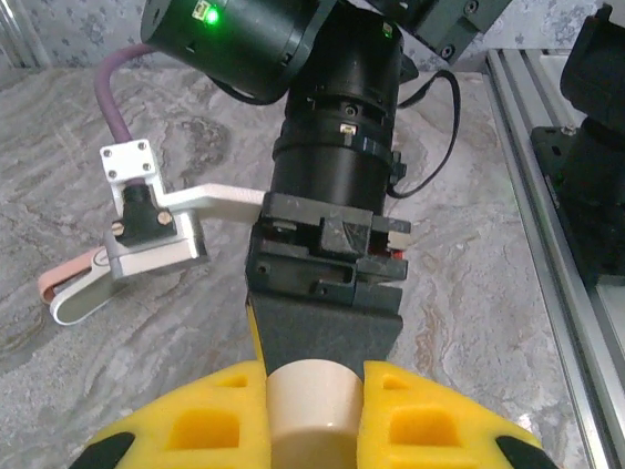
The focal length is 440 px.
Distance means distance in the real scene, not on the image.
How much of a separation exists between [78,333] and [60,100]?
399 mm

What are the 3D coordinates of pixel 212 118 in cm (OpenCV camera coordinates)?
(-12.0, -13.9, 51.4)

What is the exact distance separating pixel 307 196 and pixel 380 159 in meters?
0.04

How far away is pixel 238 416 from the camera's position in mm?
70

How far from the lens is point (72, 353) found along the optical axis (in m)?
0.30

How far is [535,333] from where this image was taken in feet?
0.96

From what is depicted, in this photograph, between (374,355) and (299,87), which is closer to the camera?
(374,355)

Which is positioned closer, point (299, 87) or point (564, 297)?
point (299, 87)

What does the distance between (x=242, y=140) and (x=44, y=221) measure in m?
0.21

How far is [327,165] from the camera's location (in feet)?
0.62

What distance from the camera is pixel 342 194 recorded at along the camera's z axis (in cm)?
18.8

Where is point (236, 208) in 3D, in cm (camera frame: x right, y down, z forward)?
(-3.3, -1.1, 18.9)

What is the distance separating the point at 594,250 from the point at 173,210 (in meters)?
0.31

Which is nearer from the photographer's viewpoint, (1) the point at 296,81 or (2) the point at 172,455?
(2) the point at 172,455

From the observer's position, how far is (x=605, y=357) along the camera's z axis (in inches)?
11.01

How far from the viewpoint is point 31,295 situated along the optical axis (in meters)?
0.34

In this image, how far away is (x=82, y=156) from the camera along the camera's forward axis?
0.47 metres

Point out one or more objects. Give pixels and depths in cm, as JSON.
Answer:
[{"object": "stapler", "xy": [313, 405], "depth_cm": 7.4}]
